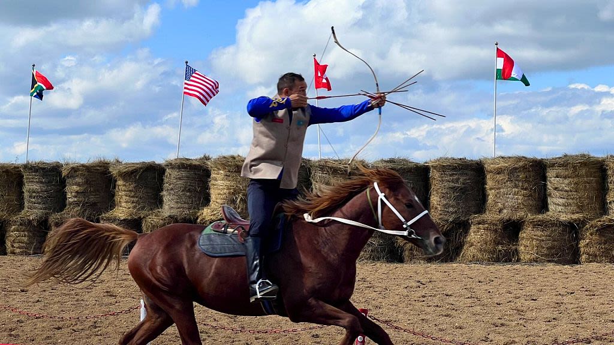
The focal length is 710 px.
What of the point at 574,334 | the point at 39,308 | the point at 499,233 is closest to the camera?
the point at 574,334

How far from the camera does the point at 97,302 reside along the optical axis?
938cm

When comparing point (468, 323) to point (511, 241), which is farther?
point (511, 241)

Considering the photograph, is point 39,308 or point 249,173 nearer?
point 249,173

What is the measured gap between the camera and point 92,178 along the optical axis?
14266mm

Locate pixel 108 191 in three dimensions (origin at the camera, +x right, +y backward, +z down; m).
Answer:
(-4.06, -14.49, 0.40)

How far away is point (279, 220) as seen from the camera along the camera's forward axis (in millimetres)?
5477

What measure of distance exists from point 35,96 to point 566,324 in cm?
1474

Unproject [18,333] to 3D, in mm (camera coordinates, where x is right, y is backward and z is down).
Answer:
(-3078, -7570, 1716)

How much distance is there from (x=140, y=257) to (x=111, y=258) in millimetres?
686

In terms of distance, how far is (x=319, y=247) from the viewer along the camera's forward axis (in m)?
5.30

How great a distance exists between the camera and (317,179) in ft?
42.0

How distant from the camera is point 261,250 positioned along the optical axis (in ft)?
17.3

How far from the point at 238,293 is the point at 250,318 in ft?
10.4

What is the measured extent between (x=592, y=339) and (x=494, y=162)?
18.7 ft

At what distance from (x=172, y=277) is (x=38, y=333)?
285cm

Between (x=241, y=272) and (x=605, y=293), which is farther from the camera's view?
(x=605, y=293)

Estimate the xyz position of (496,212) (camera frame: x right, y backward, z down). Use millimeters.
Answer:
(3378, -12680, 712)

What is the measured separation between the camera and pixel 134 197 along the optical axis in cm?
1390

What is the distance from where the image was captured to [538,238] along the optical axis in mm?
12391

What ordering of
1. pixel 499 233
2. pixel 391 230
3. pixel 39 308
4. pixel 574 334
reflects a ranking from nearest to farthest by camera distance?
1. pixel 391 230
2. pixel 574 334
3. pixel 39 308
4. pixel 499 233

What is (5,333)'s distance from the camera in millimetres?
7559

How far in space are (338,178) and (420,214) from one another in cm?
740
